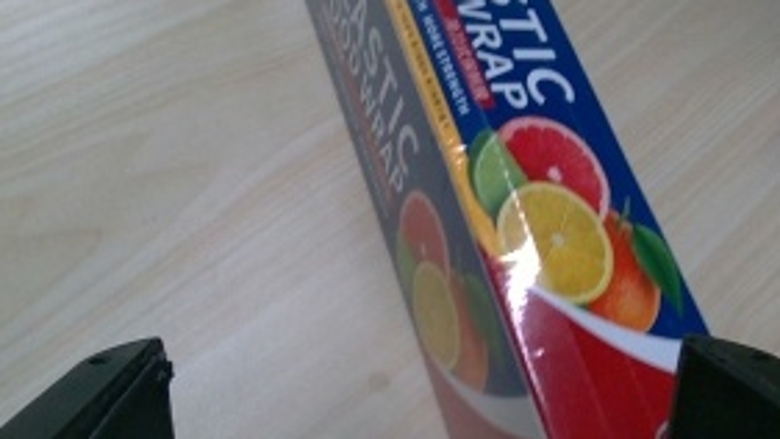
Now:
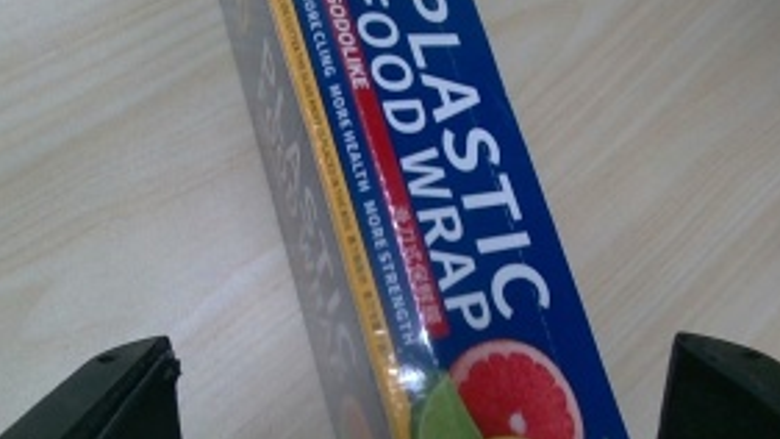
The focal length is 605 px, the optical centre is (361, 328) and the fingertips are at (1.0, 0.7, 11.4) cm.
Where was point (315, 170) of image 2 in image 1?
[382, 5]
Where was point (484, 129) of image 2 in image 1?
out of view
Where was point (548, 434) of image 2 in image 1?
[580, 186]
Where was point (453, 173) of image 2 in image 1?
[492, 5]
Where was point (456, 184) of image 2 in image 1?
[495, 11]
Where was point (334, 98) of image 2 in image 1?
out of view
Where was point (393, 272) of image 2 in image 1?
[448, 64]
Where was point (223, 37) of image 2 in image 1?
out of view
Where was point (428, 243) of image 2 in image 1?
[475, 46]
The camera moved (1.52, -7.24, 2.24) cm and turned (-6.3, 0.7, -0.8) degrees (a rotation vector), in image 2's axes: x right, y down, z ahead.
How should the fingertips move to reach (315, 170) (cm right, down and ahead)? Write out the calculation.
In image 1: (382, 5)
Lens distortion: small
Without the rotation = (382, 5) rotated by (6.3, -0.7, 0.8) degrees = (381, -86)
Shift in y = -86 - 170 = -256 px
Pixels from centre = -86 - 328 = -414 px
Depth = (focal length * move down - pixels from centre * move ahead) / shift = (605 * (-7.24) - (-414) * 2.24) / (-256) = (-4380.2 - (-927.36)) / (-256) = -3452.84 / (-256) = 13.5 cm
Right of the camera = (x - centre x) * depth / focal length = (315 - 361) * 13.5 / 605 = -1.0 cm
Down from the camera = (y - centre y) * depth / focal length = (170 - 328) * 13.5 / 605 = -3.5 cm
From the fingertips = (right, down, depth) - fingertips = (-1.0, -3.5, 13.5) - (1.0, 0.7, 11.4) = (-2.0, -4.2, 2.1) cm
Between the fingers? no
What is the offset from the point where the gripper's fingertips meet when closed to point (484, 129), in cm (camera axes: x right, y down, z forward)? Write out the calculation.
In image 1: out of view, so can't triangulate
Depth by eye ~ 13.9 cm
Right of the camera = (x - centre x) * depth / focal length = (484 - 361) * 13.9 / 605 = 2.8 cm
Down from the camera = (y - centre y) * depth / focal length = (129 - 328) * 13.9 / 605 = -4.6 cm
From the fingertips = (right, down, depth) - fingertips = (2.8, -4.6, 13.9) - (1.0, 0.7, 11.4) = (1.8, -5.3, 2.5) cm
Between the fingers? no
